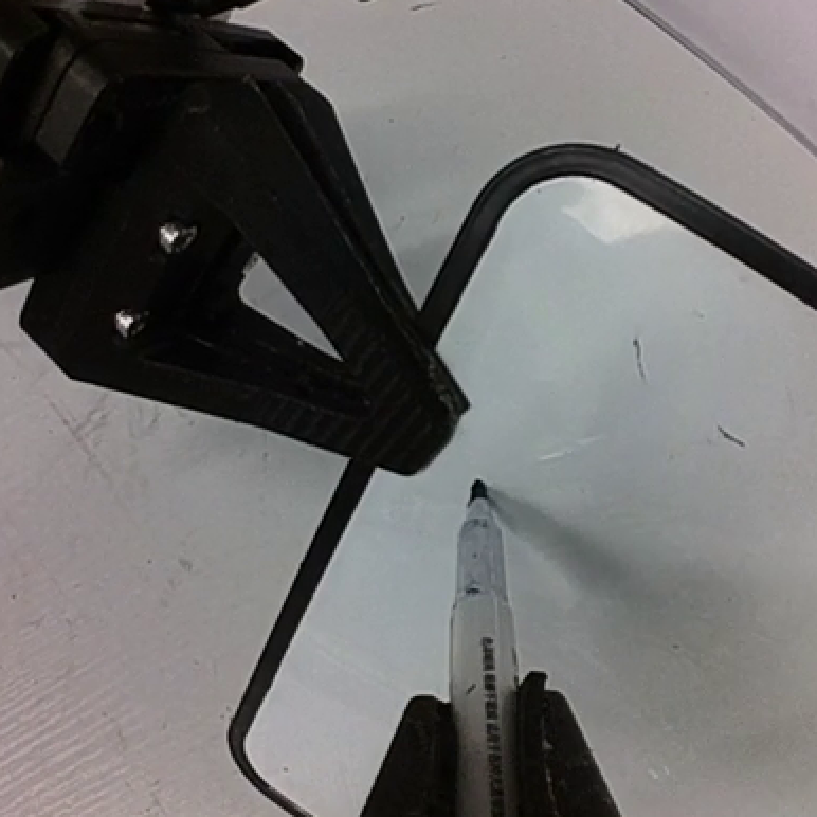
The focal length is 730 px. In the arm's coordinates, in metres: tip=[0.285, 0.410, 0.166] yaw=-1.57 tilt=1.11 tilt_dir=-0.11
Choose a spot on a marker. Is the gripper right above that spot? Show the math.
Marker: at (481, 616)
Spot straight below the gripper: (498, 726)
Gap right in the picture ≈ -0.001 m
Gap up in the picture ≈ 0.018 m
Picture right, in the arm's axes = (cos(yaw), sin(yaw)) = (cos(-1.57), sin(-1.57)) = (0.001, -1.000)
Picture up, in the arm's axes = (-sin(yaw), cos(yaw)) = (1.000, 0.001)
Move = gap right × picture right + gap up × picture up = -0.001 × (0.001, -1.000) + 0.018 × (1.000, 0.001) = (0.018, 0.001) m
New position = tip + move = (0.285, 0.410) + (0.018, 0.001) = (0.303, 0.411) m
Distance to move = √(0.018² + 0.001²) = 0.018 m
Lined up (within 0.02 m)? 0.018 < 0.02, so yes
